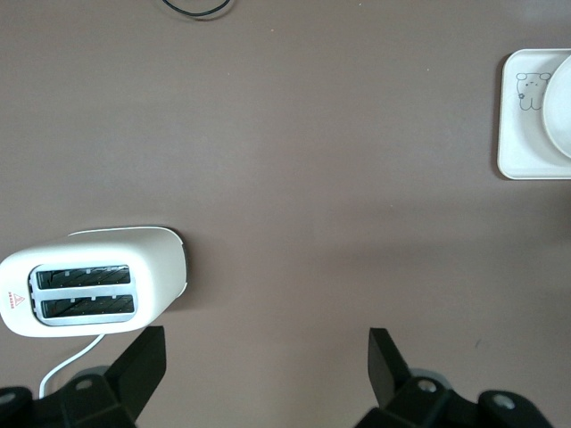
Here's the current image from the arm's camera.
Q: What depth would a depth sensor at the camera report for the spot at (331, 149) (m)? No need to be exact. Just the number.
A: 0.60
Q: Distance of the spot at (404, 243) from the lens (m)? No need to be exact. Just the number.
A: 0.62
Q: How far is the spot at (525, 83) located from the spot at (150, 381) (m)? No need to be exact. Just the number.
A: 0.72
Q: Give me the range from the camera to the spot at (150, 381). (Unit: m) No need to be exact. Just the number.
A: 0.14
